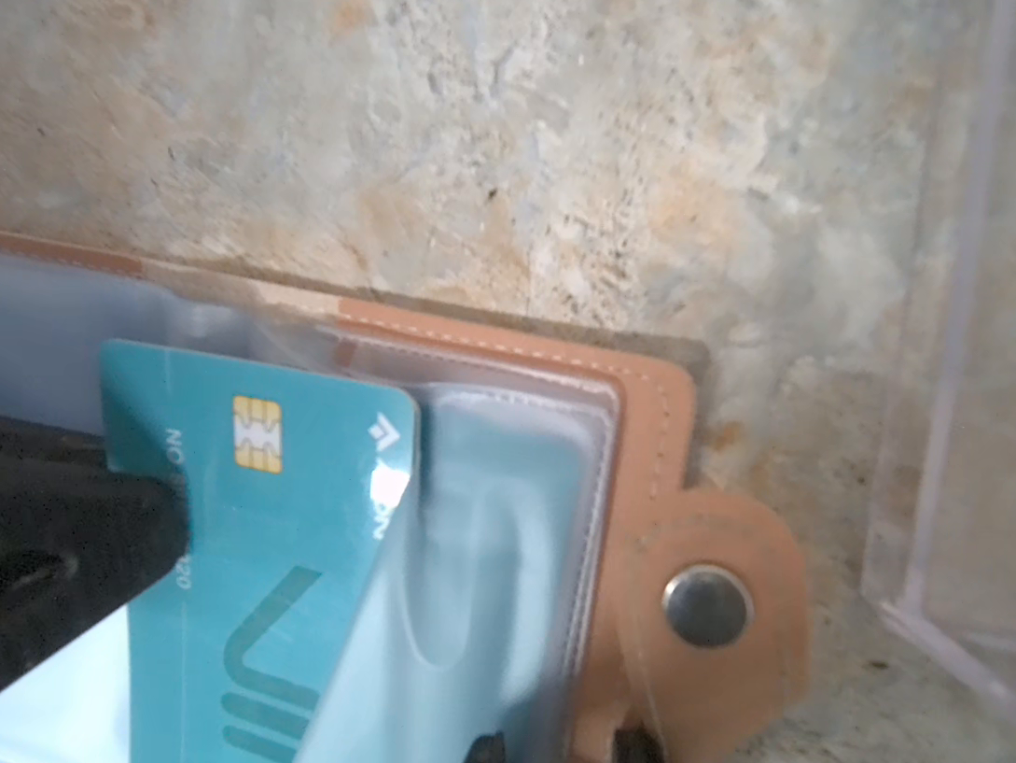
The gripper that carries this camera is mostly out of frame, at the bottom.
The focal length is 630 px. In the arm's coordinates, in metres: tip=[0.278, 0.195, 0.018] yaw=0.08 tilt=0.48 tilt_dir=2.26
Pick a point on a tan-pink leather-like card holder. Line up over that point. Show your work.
Tan-pink leather-like card holder: pixel (704, 697)
Going straight down, the gripper lands at: (578, 734)
Gap right in the picture ≈ 0.020 m
Gap up in the picture ≈ 0.008 m
Picture right, in the arm's axes = (cos(yaw), sin(yaw)) = (cos(0.08), sin(0.08)) = (0.997, 0.080)
Picture up, in the arm's axes = (-sin(yaw), cos(yaw)) = (-0.080, 0.997)
Move = gap right * picture right + gap up * picture up = 0.020 * (0.997, 0.080) + 0.008 * (-0.080, 0.997) = (0.019, 0.010) m
Target = tip + move = (0.278, 0.195) + (0.019, 0.010) = (0.297, 0.205) m
Length of the move = sqrt(0.019^2 + 0.010^2) = 0.021 m
Lined up already (within 0.02 m)? 0.021 >= 0.02, so no
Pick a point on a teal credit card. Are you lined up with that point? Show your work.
Teal credit card: pixel (287, 447)
Going straight down, the gripper lands at: (578, 734)
Gap right in the picture ≈ -0.049 m
Gap up in the picture ≈ 0.042 m
Picture right, in the arm's axes = (cos(yaw), sin(yaw)) = (cos(0.08), sin(0.08)) = (0.997, 0.080)
Picture up, in the arm's axes = (-sin(yaw), cos(yaw)) = (-0.080, 0.997)
Move = gap right * picture right + gap up * picture up = -0.049 * (0.997, 0.080) + 0.042 * (-0.080, 0.997) = (-0.052, 0.038) m
Target = tip + move = (0.278, 0.195) + (-0.052, 0.038) = (0.226, 0.233) m
Length of the move = sqrt((-0.052)^2 + 0.038^2) = 0.064 m
Lined up (within 0.02 m)? 0.064 >= 0.02, so no
